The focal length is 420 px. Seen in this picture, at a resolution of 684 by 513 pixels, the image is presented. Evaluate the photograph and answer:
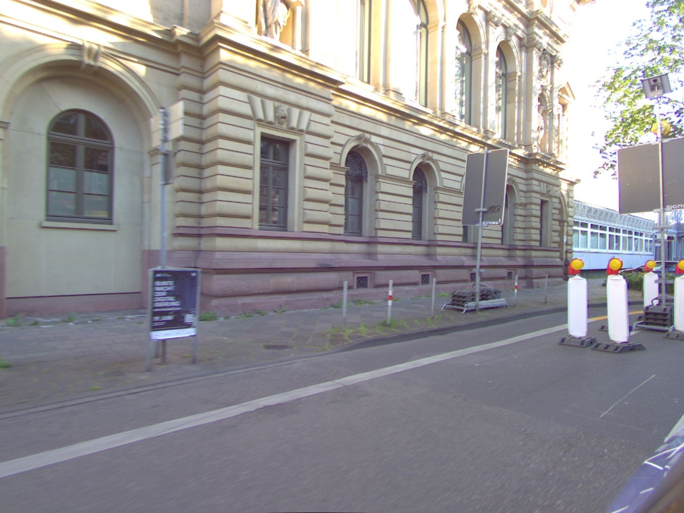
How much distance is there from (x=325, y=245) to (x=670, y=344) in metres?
7.11

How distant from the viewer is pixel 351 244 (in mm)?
12437

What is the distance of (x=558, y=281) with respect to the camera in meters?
21.0

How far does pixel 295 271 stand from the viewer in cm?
1011

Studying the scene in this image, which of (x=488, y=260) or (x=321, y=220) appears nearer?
(x=321, y=220)

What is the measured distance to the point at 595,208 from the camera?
94.4 ft

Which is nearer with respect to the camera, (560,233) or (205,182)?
(205,182)

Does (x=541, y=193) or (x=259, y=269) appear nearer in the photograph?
(x=259, y=269)

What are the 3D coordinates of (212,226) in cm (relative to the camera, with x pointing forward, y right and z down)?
(886, -276, -61)

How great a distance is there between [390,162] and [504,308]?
523 centimetres

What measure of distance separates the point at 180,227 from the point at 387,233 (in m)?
6.42

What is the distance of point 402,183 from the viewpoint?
13565 mm

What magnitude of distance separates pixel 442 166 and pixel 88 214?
36.4 ft

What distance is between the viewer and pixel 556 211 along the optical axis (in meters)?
21.3

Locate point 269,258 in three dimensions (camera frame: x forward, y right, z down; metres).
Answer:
(9.49, -1.63, 0.05)

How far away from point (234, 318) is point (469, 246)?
1123cm

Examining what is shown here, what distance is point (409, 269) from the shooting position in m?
13.6

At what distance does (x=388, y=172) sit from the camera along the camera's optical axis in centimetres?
1302

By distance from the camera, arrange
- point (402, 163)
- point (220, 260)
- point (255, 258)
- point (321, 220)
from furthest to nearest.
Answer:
point (402, 163)
point (321, 220)
point (255, 258)
point (220, 260)

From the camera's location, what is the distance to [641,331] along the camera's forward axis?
9171 millimetres

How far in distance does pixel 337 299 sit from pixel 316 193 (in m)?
2.66

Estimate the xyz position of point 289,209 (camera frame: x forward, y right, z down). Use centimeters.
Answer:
(1049, -131, -112)

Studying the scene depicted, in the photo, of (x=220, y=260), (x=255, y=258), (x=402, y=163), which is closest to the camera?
(x=220, y=260)
